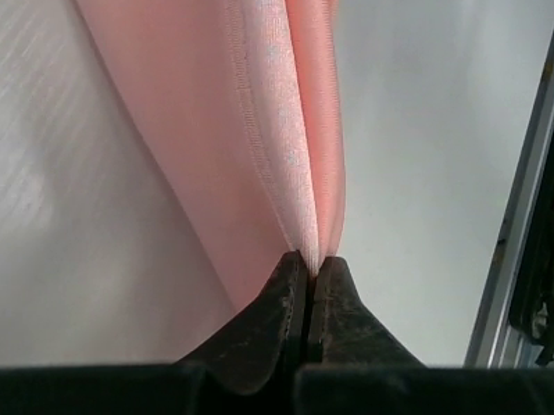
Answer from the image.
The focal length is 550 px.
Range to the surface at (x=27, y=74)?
The surface at (x=27, y=74) has a depth from the camera of 5.8 in.
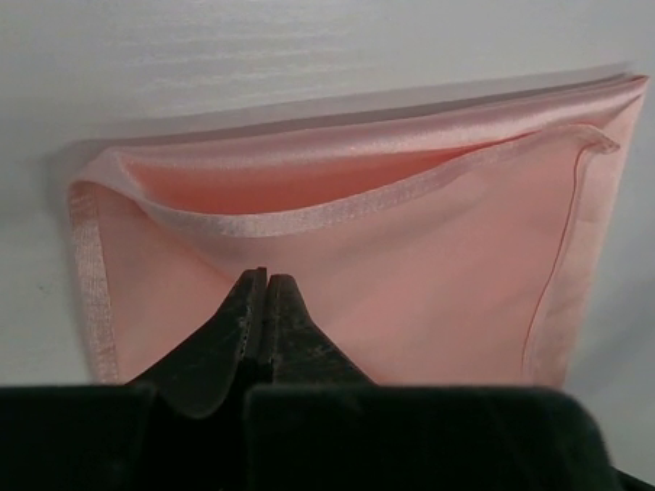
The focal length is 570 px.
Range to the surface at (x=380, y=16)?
The surface at (x=380, y=16) has a depth from the camera of 7.3 in.
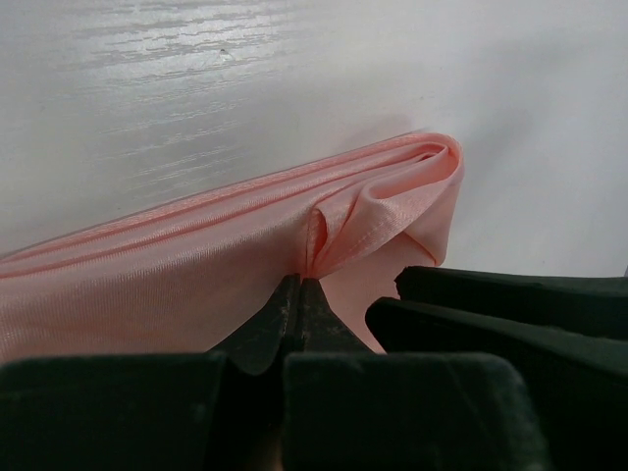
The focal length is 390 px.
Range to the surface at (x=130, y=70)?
The surface at (x=130, y=70) has a depth from the camera of 3.8 in.
